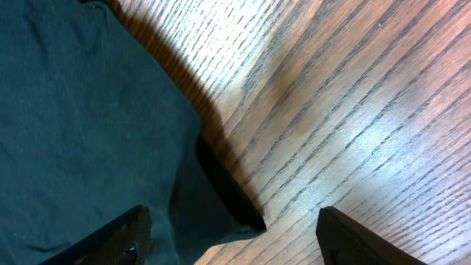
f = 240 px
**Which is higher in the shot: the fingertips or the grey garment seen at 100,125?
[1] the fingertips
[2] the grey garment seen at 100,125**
2

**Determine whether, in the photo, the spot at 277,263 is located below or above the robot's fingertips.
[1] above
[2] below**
2

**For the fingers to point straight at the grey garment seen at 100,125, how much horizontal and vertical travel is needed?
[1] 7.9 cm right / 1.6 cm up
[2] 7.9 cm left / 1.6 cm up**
2

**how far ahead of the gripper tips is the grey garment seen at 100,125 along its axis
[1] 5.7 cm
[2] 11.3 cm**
1

